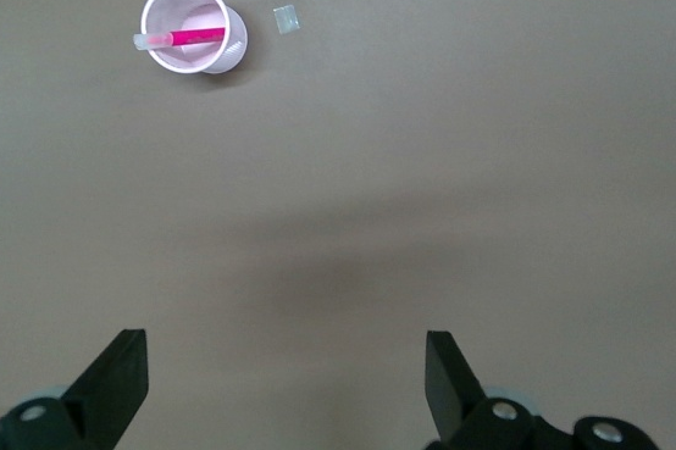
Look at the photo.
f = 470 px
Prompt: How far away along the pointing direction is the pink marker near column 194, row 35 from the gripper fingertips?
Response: About 33.6 centimeters.

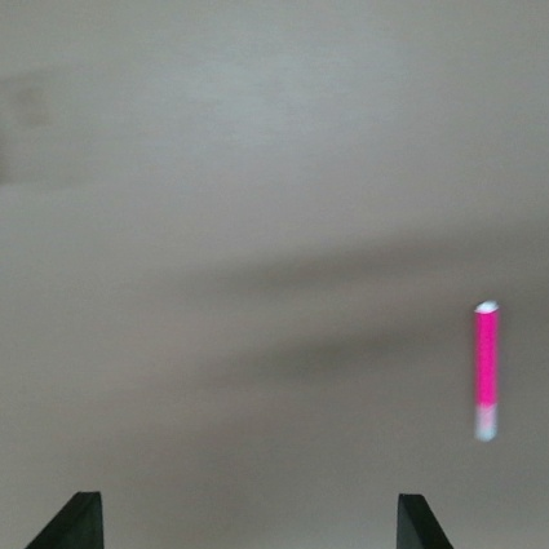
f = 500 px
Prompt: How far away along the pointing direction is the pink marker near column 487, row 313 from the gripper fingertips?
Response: About 27.7 centimeters.

